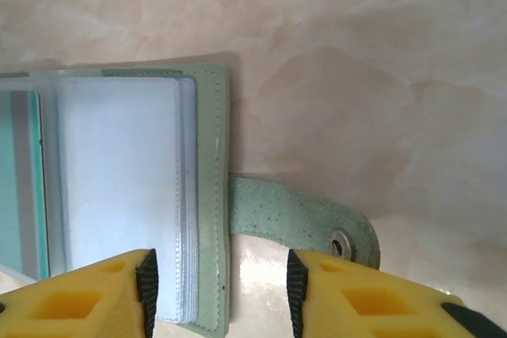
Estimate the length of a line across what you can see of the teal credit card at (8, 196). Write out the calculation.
Real size ≈ 9.1 cm
Endpoints: (3, 90), (13, 271)
Size in pixels = sqrt((13 - 3)^2 + (271 - 90)^2) = 181 px
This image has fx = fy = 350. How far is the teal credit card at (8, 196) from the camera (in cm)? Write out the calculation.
Distance = focal length * real size / size in pixels = 350 * 9.1 / 181 = 17.6 cm
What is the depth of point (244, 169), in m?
0.129
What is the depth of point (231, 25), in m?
0.125
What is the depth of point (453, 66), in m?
0.100
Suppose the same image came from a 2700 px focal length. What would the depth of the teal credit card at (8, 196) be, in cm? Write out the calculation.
Distance = focal length * real size / size in pixels = 2700 * 9.1 / 181 = 135.7 cm
